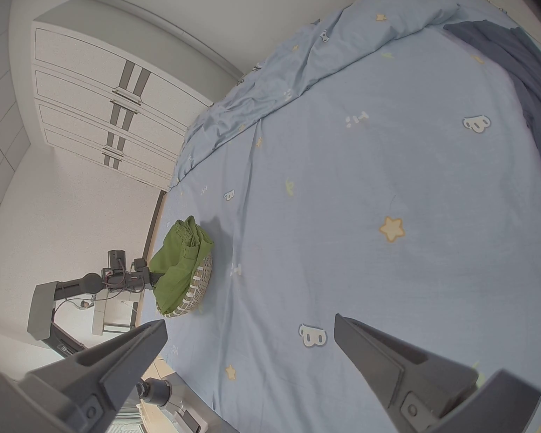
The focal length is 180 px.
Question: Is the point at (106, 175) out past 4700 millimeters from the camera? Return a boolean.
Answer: False

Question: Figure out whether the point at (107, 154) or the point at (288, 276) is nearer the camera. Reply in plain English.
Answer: The nearer to the camera, of the point at (288, 276) and the point at (107, 154), is the point at (288, 276).

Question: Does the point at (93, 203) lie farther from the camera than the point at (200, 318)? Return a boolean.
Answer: True

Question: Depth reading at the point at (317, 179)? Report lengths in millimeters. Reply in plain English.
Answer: The depth of the point at (317, 179) is 361 millimeters.

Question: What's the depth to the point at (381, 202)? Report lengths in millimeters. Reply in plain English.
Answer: From the lens, the point at (381, 202) is about 264 millimeters away.

